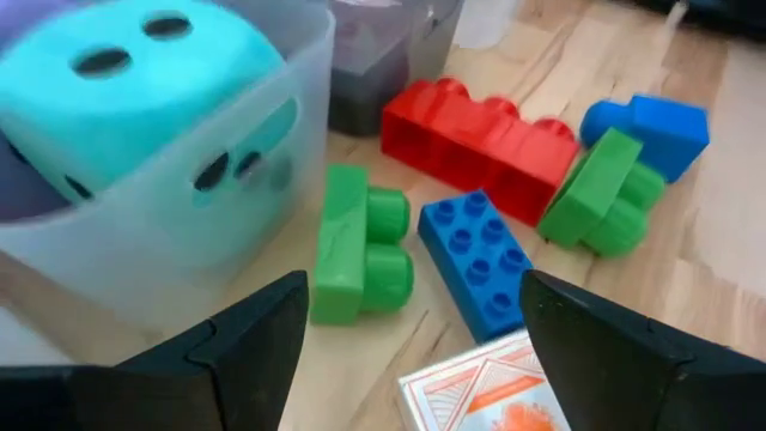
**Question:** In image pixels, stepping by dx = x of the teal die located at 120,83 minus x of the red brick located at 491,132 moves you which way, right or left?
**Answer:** Left.

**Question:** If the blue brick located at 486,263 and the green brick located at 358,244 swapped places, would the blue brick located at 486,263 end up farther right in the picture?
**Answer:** No.

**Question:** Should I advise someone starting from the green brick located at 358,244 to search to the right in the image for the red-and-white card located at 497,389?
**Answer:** Yes.

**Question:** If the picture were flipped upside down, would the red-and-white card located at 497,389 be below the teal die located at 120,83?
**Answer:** No.

